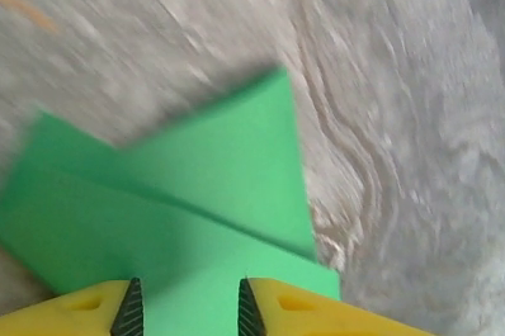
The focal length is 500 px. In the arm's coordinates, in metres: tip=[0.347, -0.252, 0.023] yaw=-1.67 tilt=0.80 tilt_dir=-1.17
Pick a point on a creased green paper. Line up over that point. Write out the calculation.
Creased green paper: at (188, 194)
Where the gripper would land: (160, 291)
Offset right in the image ≈ 0.007 m
Offset up in the image ≈ 0.019 m
Image right, in the arm's axes = (cos(yaw), sin(yaw)) = (cos(-1.67), sin(-1.67)) = (-0.099, -0.995)
Image up, in the arm's axes = (-sin(yaw), cos(yaw)) = (0.995, -0.099)
Move = offset right · image right + offset up · image up = 0.007 · (-0.099, -0.995) + 0.019 · (0.995, -0.099) = (0.018, -0.009) m
New position = tip + move = (0.347, -0.252) + (0.018, -0.009) = (0.365, -0.261) m
Length of the move = √(0.018² + (-0.009)²) = 0.02012 m
Lined up before the move (within 0.02 m)? 0.02012 ≥ 0.02, so no
